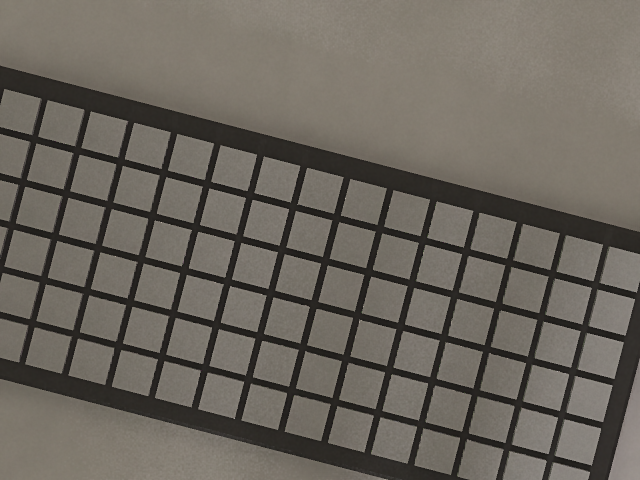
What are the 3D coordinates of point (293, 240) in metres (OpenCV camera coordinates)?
(-0.011, 0.000, 0.581)

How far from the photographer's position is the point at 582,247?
581 millimetres

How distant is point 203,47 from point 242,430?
167mm

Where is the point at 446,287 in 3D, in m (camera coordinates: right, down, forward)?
(0.054, 0.020, 0.581)

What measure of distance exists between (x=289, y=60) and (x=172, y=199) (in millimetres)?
81

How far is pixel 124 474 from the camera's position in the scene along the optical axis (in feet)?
1.963

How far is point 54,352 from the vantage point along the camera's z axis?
0.581 meters

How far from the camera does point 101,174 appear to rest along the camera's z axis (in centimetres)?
58.1

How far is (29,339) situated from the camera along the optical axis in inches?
23.01

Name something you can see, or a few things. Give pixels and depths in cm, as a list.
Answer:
- keyboard (306,295): 58.1 cm

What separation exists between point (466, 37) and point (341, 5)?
56mm

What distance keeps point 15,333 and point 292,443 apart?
127 millimetres

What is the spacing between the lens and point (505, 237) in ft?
1.907

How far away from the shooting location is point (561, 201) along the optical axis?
1.963 feet

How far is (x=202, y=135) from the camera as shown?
584 mm
